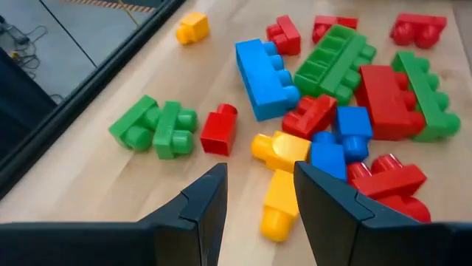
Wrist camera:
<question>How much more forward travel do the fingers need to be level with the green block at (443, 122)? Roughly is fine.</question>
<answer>14 cm ahead.</answer>
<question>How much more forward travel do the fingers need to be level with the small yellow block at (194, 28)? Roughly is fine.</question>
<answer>34 cm ahead.</answer>
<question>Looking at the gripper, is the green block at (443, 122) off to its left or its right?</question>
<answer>The green block at (443, 122)? right.</answer>
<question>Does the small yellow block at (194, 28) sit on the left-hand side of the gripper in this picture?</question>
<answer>Yes</answer>
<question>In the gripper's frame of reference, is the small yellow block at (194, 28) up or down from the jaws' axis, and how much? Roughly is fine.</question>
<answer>Shift 9 cm up.</answer>
